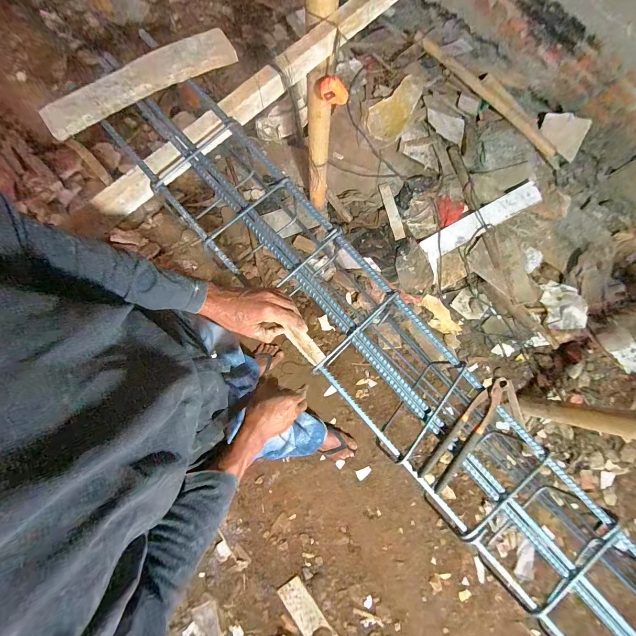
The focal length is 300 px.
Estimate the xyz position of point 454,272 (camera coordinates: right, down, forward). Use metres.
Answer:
(0.623, -0.209, 1.366)

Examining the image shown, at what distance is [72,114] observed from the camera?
0.549 meters

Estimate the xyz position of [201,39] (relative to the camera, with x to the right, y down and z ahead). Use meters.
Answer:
(-0.218, -0.524, 0.565)

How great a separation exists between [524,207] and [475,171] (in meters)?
0.268

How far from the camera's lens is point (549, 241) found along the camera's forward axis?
1.392 metres

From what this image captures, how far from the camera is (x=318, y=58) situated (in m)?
0.639

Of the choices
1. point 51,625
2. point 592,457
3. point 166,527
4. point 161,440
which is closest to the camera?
point 51,625

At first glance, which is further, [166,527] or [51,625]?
[166,527]

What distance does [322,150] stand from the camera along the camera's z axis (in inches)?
41.55

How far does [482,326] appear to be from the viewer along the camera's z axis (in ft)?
4.402

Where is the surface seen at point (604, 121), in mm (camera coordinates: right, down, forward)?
(1311, -899, 1373)

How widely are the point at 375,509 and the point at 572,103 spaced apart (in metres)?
2.025

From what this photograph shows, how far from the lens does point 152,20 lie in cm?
171.6

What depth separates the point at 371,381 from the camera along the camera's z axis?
1.299m

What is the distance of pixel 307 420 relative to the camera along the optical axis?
112.7 cm

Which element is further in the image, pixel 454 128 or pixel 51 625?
pixel 454 128

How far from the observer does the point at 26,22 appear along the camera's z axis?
4.718 feet

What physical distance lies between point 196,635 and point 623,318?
2.170 m

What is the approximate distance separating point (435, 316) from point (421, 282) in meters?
0.175

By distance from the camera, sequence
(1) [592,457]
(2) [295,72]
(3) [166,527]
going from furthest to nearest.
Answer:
(1) [592,457] → (2) [295,72] → (3) [166,527]

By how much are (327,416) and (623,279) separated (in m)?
1.506

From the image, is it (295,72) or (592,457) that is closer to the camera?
(295,72)

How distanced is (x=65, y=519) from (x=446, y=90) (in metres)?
1.900
